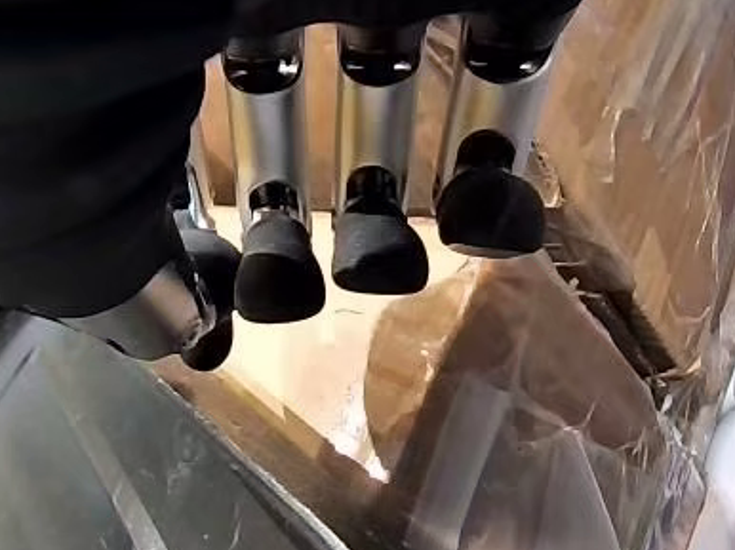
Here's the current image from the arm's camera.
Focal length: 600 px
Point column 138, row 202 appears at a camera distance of 7.3 cm.
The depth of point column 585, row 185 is 24.2 cm.
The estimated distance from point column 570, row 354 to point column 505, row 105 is 12.3 cm.
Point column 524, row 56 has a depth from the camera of 11.6 cm.
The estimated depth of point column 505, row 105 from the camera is 12.5 cm.
